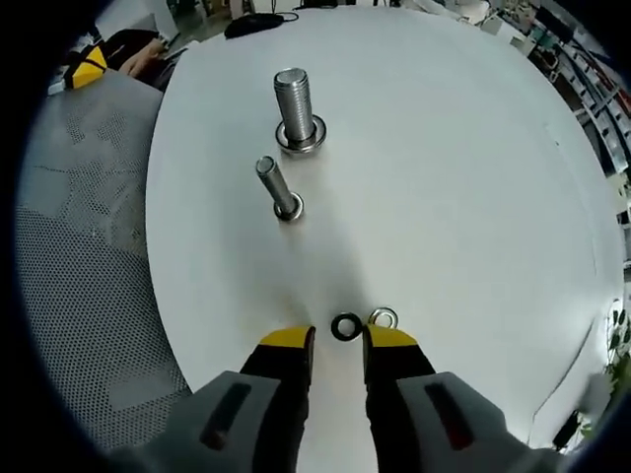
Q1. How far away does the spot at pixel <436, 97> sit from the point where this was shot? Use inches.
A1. 6.7 in

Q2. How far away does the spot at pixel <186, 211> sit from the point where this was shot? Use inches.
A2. 5.7 in

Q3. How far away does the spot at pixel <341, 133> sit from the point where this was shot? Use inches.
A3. 6.1 in

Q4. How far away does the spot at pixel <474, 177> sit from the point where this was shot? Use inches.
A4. 5.8 in

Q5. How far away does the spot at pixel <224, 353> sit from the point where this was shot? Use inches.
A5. 4.8 in

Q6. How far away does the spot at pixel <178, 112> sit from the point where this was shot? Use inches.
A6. 6.8 in

